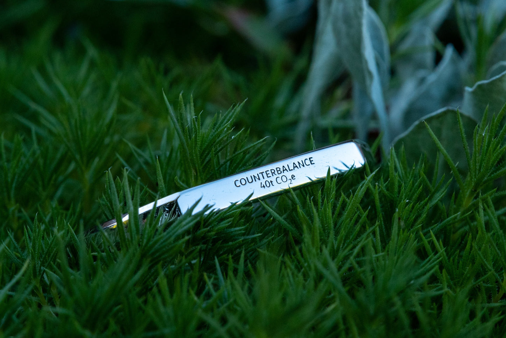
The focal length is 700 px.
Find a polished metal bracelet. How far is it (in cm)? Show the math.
Position in the image: (256, 181)
Endpoints: (103, 226), (361, 153)
Span in pixels = √((361 − 103)² + (226 − 153)²) = 268 px
Real span ≈ 5.5 cm
Distance = focal length × real span / span in pixels = 700 × 5.5 / 268 = 14.4 cm
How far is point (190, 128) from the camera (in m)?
0.14
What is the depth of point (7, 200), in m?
0.16
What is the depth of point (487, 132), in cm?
14.3
